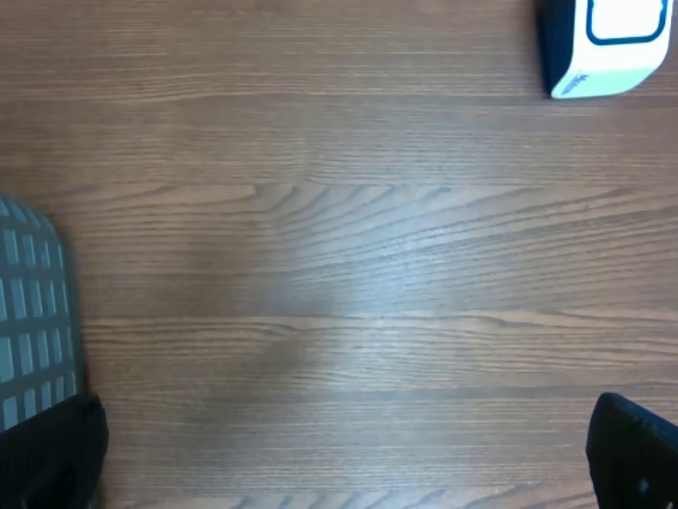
(1) How far do the fingertips need to slide left or right to match up with the white barcode scanner in centimeters?
Solution: 23 cm to the right, roughly.
(2) Would moving the gripper 16 cm in its pointing direction leave it still before the white barcode scanner? (yes/no)
Solution: Yes
